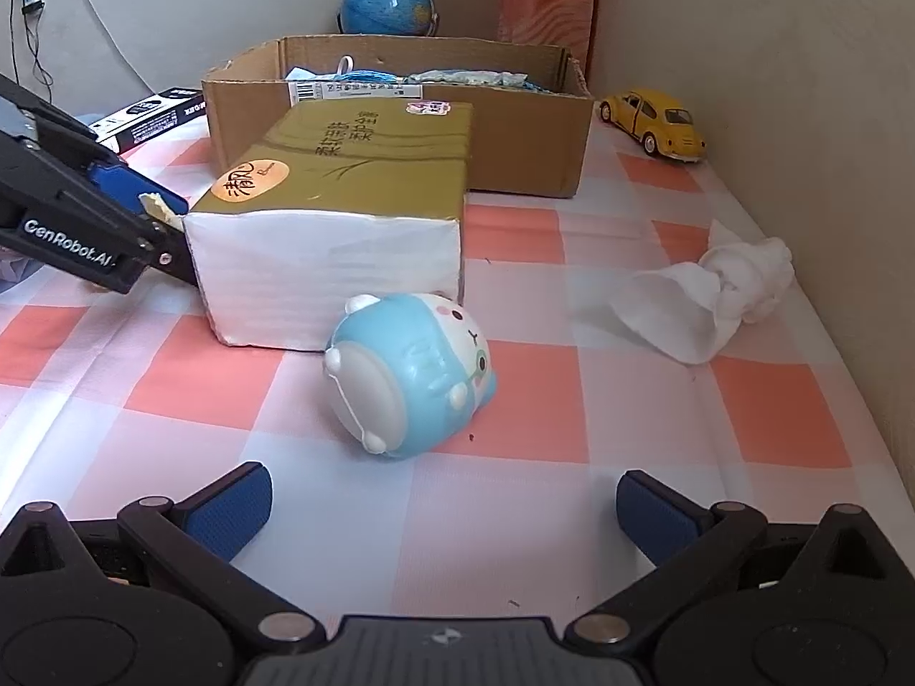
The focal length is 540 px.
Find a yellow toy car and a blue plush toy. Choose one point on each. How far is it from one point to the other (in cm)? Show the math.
Yellow toy car: pixel (654, 121), depth ≈ 36.3 cm
Blue plush toy: pixel (410, 374), depth ≈ 13.7 cm
Gap in the image plane ≈ 24.8 cm
Depth gap = 36.3 - 13.7 = 22.6 cm
Distance = √(gap in the image plane² + depth gap²) = √(24.8² + 22.6²) = 33.6 cm
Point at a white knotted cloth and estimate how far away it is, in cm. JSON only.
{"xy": [709, 294], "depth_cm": 19.1}
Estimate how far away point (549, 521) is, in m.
0.147
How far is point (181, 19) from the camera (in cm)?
107.0
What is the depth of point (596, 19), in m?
0.742
